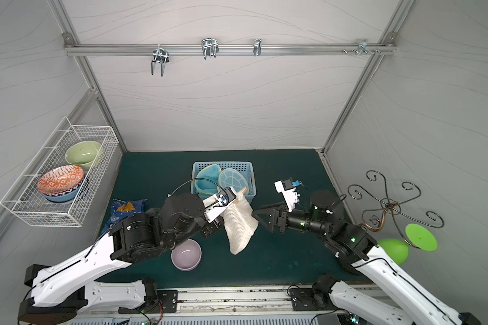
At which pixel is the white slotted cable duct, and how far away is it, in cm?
(231, 323), 71.4 cm
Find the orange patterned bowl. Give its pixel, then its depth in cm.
(71, 175), 65.9 cm
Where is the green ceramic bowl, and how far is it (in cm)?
(84, 153), 75.2 cm
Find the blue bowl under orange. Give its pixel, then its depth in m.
(71, 194), 0.586 m
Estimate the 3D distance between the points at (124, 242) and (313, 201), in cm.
42.3
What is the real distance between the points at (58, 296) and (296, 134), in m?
1.167
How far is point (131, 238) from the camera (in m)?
0.386
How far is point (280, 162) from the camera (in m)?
1.206
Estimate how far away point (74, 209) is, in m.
0.574
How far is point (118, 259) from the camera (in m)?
0.374
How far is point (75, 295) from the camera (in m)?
0.409
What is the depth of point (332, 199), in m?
0.503
